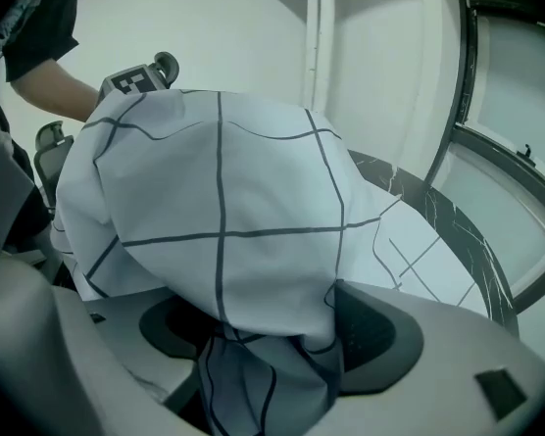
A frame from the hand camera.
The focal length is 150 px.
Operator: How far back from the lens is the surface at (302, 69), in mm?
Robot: 899 millimeters
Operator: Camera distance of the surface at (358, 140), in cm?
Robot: 78.4 centimeters
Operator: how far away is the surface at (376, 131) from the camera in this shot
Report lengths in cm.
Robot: 64.2 centimeters
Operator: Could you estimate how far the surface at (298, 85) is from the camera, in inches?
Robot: 39.3 inches
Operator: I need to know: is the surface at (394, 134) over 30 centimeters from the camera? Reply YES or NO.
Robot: YES
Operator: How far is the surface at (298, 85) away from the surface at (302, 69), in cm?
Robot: 15.7 centimeters
